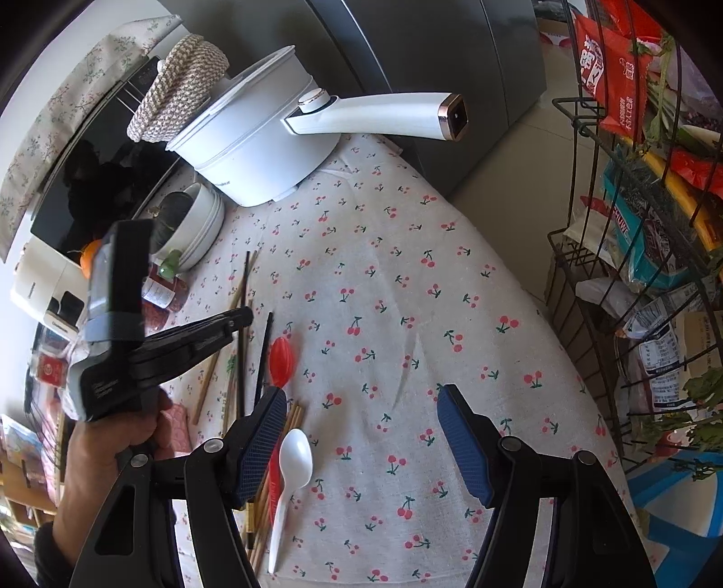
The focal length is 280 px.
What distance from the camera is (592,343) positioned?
0.756ft

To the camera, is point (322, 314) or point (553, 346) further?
point (322, 314)

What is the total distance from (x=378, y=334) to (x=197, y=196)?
15.44 inches

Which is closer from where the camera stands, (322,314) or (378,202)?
(322,314)

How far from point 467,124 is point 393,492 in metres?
0.293

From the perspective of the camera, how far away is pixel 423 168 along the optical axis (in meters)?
0.488

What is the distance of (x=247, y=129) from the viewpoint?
9.90 inches

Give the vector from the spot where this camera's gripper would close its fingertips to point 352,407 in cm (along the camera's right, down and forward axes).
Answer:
(-1.0, 3.3, 8.2)

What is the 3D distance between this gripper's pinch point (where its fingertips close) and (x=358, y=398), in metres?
0.088

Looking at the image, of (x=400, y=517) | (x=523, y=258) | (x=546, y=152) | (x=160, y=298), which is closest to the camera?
(x=400, y=517)

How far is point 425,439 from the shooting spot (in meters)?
0.178

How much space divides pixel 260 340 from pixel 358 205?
0.184 m

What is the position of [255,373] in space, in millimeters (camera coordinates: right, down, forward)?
(-111, 57, 268)

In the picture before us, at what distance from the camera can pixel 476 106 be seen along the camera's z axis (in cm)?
46.3

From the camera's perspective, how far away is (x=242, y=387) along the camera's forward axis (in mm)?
266

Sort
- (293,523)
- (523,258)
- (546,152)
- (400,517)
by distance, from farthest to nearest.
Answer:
(546,152)
(523,258)
(293,523)
(400,517)

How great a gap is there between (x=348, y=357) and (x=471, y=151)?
1.974 ft

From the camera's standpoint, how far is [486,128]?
533mm

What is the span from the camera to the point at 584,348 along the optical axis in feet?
0.844

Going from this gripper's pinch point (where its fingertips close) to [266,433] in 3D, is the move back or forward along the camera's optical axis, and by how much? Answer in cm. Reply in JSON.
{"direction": "back", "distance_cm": 4.1}

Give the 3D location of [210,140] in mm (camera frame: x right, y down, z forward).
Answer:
(-183, -213, 246)

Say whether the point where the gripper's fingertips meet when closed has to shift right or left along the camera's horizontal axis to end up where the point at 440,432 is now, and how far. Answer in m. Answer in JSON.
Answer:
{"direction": "right", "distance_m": 0.052}

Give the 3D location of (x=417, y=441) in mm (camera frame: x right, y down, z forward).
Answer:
(38, 86, 180)

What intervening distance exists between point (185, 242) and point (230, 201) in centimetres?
13.6

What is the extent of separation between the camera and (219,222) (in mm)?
397

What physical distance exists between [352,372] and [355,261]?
10.8 centimetres

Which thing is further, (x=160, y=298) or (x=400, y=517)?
(x=160, y=298)
